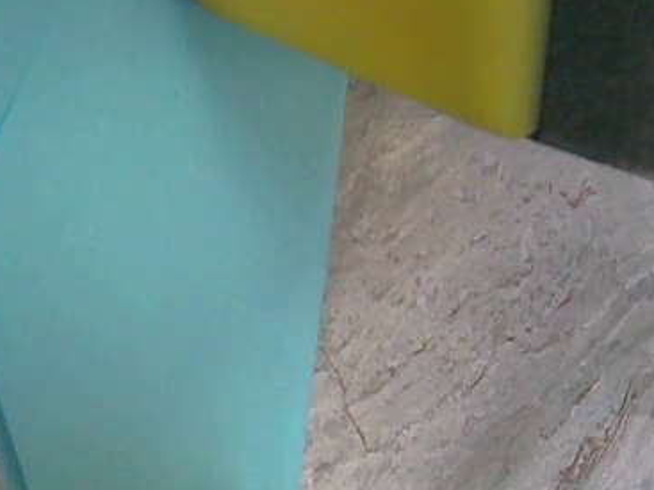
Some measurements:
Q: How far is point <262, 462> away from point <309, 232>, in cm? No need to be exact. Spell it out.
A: Three centimetres.
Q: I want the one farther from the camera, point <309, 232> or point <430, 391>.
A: Point <430, 391>.
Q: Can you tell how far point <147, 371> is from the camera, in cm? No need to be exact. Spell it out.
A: Eight centimetres.
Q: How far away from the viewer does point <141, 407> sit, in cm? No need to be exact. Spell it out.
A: Eight centimetres.
